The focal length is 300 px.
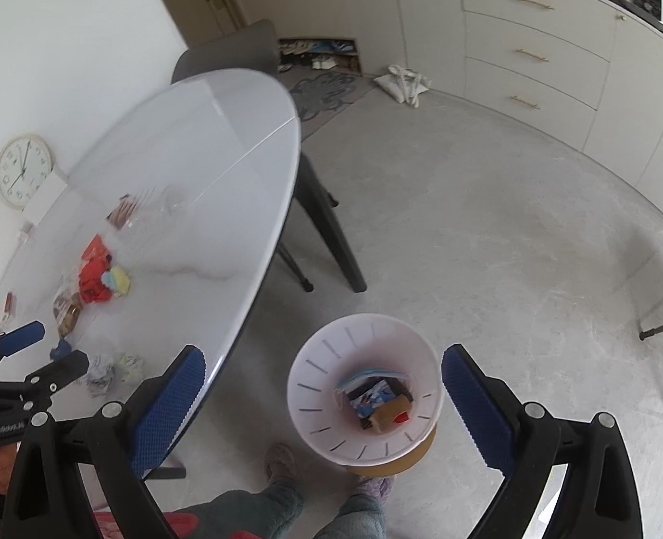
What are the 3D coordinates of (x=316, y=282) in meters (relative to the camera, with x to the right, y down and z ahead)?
(-0.060, 0.052, 1.154)

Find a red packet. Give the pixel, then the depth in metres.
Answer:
(93, 281), 0.329 metres

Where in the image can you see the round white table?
(208,152)

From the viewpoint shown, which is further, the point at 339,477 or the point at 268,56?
the point at 339,477

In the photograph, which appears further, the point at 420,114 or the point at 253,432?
the point at 420,114

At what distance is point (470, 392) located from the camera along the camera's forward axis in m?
0.083

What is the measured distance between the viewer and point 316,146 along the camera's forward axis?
5.147 feet

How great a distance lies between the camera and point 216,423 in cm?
95.9

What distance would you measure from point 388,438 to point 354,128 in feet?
5.146

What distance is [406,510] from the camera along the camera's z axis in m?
0.687

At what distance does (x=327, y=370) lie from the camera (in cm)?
57.7

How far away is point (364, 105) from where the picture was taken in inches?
66.46

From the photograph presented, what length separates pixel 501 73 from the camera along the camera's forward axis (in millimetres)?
1147

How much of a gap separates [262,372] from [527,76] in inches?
74.29

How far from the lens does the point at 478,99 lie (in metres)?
1.414

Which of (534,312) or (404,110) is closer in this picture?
(534,312)

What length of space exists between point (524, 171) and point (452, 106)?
654 millimetres

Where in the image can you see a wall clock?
[23,171]

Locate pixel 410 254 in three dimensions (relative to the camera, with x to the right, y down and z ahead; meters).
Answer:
(0.306, -0.059, 1.123)

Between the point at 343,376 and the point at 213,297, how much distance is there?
1.339 ft
